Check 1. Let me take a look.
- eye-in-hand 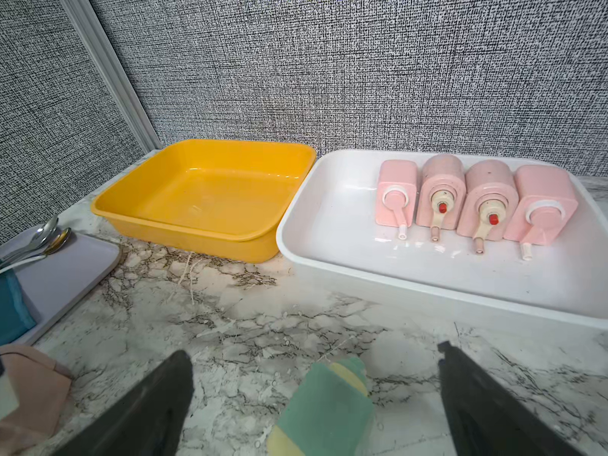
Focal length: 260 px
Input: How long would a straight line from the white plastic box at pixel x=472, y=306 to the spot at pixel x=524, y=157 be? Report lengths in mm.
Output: 393mm
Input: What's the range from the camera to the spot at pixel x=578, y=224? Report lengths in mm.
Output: 295mm
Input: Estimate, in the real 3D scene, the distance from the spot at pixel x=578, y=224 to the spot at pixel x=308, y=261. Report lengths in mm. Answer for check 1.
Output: 330mm
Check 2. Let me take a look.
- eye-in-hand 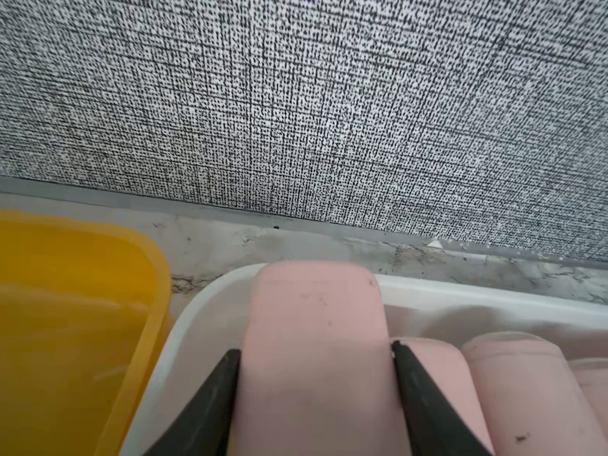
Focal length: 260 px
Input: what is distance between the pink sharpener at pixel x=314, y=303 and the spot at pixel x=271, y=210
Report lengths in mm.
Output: 239mm
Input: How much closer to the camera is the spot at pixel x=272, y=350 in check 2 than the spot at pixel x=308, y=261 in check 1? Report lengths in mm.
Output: 217mm
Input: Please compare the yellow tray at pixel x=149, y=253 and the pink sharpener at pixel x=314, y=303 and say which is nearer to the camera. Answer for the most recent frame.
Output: The pink sharpener
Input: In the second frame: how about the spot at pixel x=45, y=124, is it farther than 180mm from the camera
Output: Yep
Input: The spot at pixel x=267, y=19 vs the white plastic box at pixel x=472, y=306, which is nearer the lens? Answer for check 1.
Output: The white plastic box at pixel x=472, y=306
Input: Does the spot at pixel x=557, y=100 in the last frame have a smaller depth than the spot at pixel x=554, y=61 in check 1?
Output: Yep
